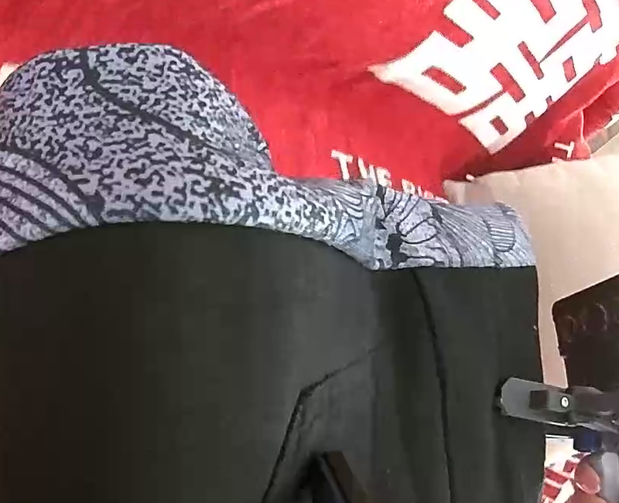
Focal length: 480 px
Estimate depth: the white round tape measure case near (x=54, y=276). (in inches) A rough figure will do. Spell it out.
not in this picture
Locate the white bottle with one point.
not in frame
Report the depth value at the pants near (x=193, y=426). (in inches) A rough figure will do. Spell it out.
three inches
